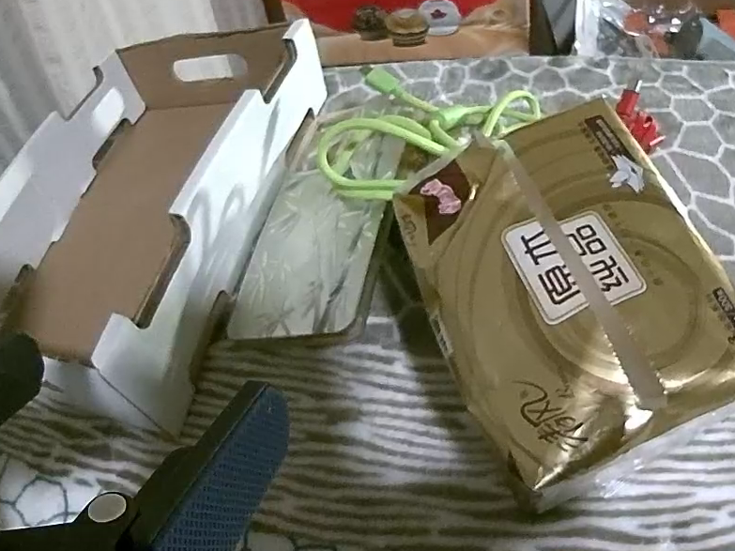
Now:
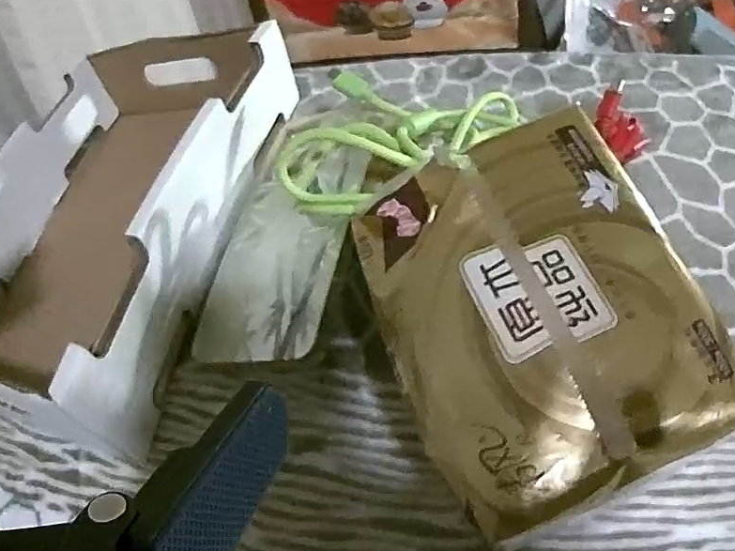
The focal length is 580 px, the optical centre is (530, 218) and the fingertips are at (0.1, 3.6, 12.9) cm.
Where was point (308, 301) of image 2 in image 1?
[346, 280]
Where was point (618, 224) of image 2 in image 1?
[643, 203]
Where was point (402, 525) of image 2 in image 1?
[437, 489]
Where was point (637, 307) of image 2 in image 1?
[663, 275]
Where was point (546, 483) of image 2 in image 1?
[584, 434]
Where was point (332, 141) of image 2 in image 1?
[369, 130]
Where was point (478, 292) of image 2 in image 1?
[519, 260]
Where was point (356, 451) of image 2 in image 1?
[391, 421]
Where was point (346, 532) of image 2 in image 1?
[382, 497]
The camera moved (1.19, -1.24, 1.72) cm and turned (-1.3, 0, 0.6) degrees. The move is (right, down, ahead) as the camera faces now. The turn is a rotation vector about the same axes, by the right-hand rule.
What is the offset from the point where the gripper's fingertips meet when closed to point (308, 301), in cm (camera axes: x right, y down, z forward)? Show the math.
Same point in image 1: (346, 280)
Lens distortion: too large to triangulate
Estimated depth ≈ 22.0 cm
Right of the camera ≈ -8.9 cm
Down from the camera ≈ 3.4 cm
Offset = (right, down, depth) - fingertips = (-8.9, 3.4, 22.0) - (0.1, 3.6, 12.9) = (-9.0, -0.2, 9.1) cm
Between the fingers? no
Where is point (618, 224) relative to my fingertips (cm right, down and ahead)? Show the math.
Same point in image 1: (643, 203)
Lens distortion: small
Without the rotation = (643, 203) rotated by (1.3, 0, -0.6) degrees = (643, 189)
Shift in y = 189 - 224 = -35 px
Pixels from centre = 189 - 218 = -29 px
Depth = (focal length × move down - pixels from centre × move ahead) / shift = (580 × (-1.24) - (-29) × 1.72) / (-35) = (-719.2 - (-49.88)) / (-35) = -669.32 / (-35) = 19.1 cm
Right of the camera = (x - centre x) × depth / focal length = (618 - 530) × 19.1 / 580 = 2.9 cm
Down from the camera = (y - centre y) × depth / focal length = (224 - 218) × 19.1 / 580 = 0.2 cm
Offset = (right, down, depth) - fingertips = (2.9, 0.2, 19.1) - (0.1, 3.6, 12.9) = (2.8, -3.4, 6.2) cm
Between the fingers? no
